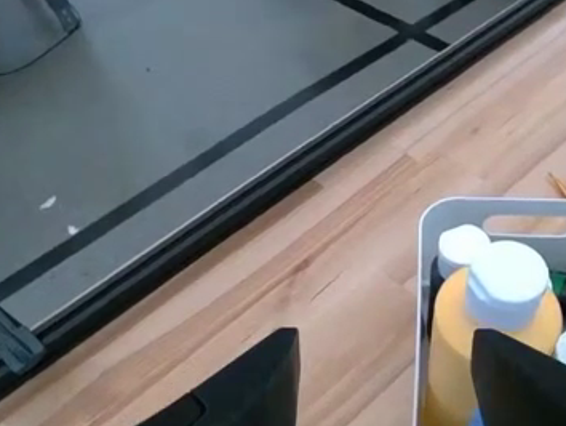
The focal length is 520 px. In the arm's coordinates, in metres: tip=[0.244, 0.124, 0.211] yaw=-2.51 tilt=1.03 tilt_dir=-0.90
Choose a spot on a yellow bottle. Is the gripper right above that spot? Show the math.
Yellow bottle: pixel (494, 295)
Spot straight below the gripper: below the picture
Gap right in the picture ≈ 0.039 m
Gap up in the picture ≈ 0.050 m
Picture right, in the arm's axes = (cos(yaw), sin(yaw)) = (cos(-2.51), sin(-2.51)) = (-0.807, -0.590)
Picture up, in the arm's axes = (-sin(yaw), cos(yaw)) = (0.590, -0.807)
Move = gap right × picture right + gap up × picture up = 0.039 × (-0.807, -0.590) + 0.050 × (0.590, -0.807) = (-0.002, -0.063) m
Target = tip + move = (0.244, 0.124) + (-0.002, -0.063) = (0.242, 0.061) m
Distance to move = √((-0.002)² + (-0.063)²) = 0.063 m
Lined up (within 0.02 m)? 0.063 ≥ 0.02, so no
